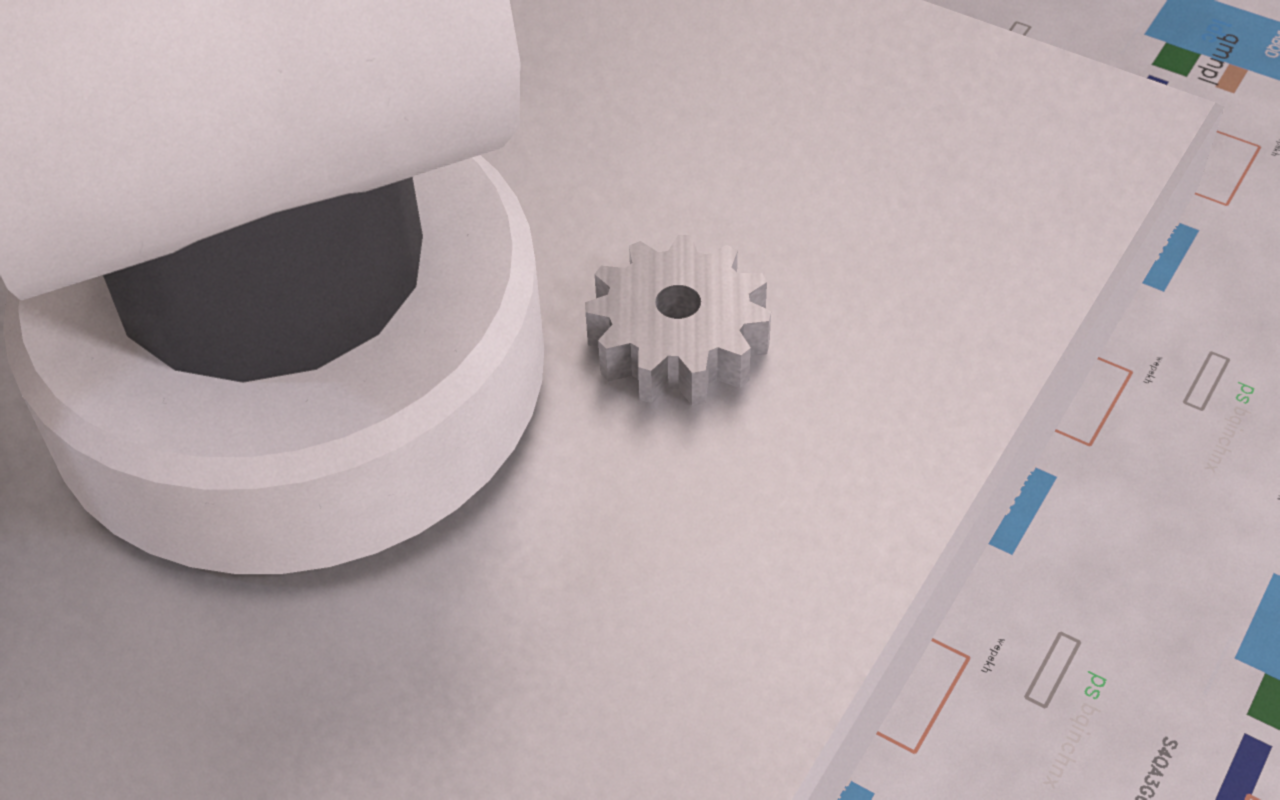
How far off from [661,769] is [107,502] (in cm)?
11.3

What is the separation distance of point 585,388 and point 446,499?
0.043m

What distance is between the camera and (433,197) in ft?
1.097

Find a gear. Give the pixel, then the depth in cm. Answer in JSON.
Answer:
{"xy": [689, 342], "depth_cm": 34.1}

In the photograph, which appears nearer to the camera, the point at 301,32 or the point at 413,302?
the point at 301,32

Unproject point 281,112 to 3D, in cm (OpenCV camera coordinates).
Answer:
(-5.3, -4.3, 25.1)

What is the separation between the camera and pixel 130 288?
29.5cm

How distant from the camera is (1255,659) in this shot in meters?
1.037

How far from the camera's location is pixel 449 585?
1.045 feet

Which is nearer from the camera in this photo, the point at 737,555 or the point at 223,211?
the point at 223,211

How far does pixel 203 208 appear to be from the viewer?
0.856ft

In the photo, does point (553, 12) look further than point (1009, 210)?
Yes

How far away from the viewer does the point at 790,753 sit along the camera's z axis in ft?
0.968

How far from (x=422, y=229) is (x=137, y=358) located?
0.059 meters

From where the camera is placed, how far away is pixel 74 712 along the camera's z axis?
304 mm

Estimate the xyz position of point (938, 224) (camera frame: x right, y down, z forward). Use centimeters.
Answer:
(6.6, -3.9, 37.5)

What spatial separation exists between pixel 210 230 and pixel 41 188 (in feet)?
0.108

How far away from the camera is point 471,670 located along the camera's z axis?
0.307 m
